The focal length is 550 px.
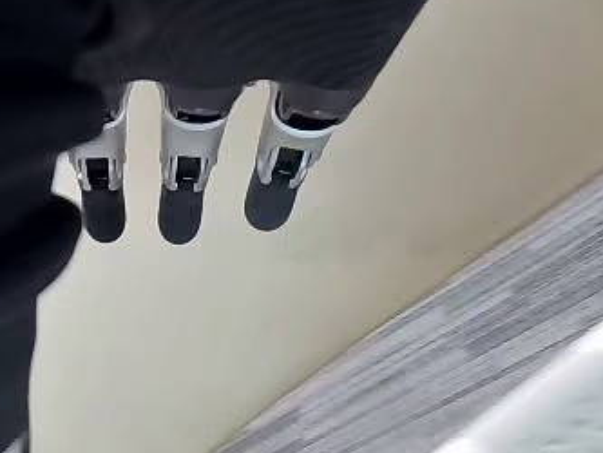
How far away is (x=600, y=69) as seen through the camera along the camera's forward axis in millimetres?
191

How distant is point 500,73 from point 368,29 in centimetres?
12.8

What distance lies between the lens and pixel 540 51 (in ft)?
0.622

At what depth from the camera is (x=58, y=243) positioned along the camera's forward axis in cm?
6.1

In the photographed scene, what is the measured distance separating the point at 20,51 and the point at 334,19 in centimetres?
4.1

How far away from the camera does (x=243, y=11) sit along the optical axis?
0.069 meters

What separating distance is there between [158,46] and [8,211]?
3.0 cm

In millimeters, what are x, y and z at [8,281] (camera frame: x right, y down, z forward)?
(-32, 6, 55)

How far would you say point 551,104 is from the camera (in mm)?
194

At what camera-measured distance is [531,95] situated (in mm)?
194

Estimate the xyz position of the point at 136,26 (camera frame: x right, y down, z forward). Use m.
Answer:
(-0.019, -0.024, 0.064)

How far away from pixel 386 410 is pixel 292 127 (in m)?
0.877

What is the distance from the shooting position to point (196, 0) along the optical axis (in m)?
0.066

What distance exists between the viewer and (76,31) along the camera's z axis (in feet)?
0.180

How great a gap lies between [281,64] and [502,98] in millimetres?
133

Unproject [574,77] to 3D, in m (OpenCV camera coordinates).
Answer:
(0.081, -0.045, 0.191)

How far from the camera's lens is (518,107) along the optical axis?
7.71 inches
